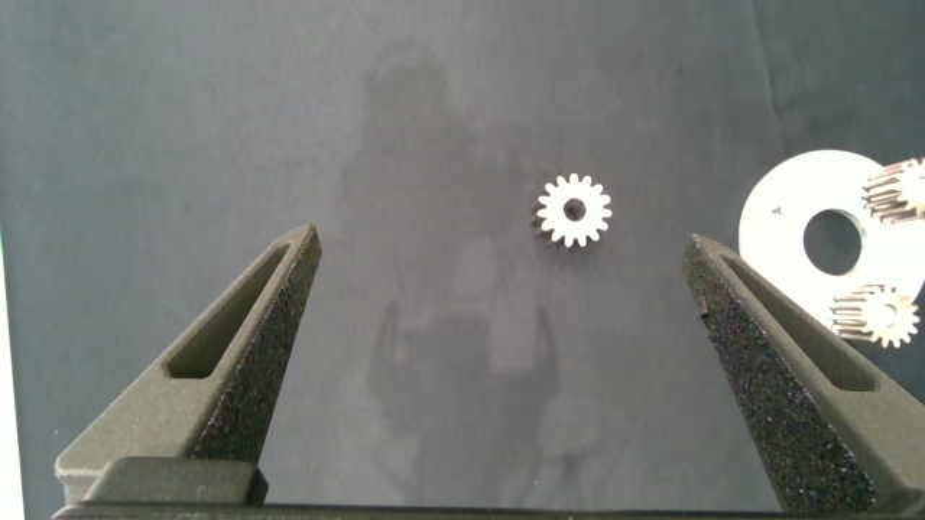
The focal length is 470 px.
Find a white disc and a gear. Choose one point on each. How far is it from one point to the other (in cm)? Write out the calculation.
White disc: pixel (817, 181), depth ≈ 34.6 cm
Gear: pixel (570, 210), depth ≈ 33.9 cm
Difference across the image ≈ 18.8 cm
Depth difference = 34.6 − 33.9 = 0.7 cm
Straight-line distance = √(difference across the image² + depth difference²) = √(18.8² + 0.7²) = 18.8 cm
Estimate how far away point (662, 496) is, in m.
0.331
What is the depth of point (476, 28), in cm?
35.7
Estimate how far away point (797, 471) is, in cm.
8.1
